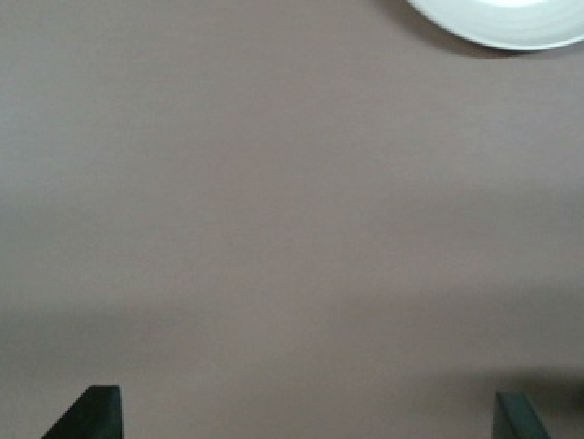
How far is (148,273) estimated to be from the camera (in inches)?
15.21

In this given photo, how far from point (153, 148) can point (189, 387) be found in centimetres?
14.6

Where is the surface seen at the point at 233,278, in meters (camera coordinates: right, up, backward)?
(-0.035, -0.035, -0.388)

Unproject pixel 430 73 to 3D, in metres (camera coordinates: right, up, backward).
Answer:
(0.085, 0.090, -0.380)

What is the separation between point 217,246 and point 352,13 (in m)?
0.163

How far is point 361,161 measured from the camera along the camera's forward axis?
1.259ft

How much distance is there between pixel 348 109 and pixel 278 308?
0.128 meters

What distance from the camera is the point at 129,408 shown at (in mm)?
394

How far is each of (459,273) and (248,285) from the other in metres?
0.132

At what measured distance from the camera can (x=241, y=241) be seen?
386mm

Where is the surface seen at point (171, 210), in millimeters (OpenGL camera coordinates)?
(-71, 6, -383)

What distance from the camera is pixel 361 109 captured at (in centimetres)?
38.1

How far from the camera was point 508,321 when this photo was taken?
0.396 meters

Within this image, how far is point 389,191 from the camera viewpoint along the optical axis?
0.386 metres

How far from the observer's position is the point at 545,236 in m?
0.392

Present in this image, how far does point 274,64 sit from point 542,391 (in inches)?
10.60

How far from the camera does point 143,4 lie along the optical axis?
371 mm

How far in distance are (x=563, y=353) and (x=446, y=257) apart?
0.102m

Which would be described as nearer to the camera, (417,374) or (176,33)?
(176,33)
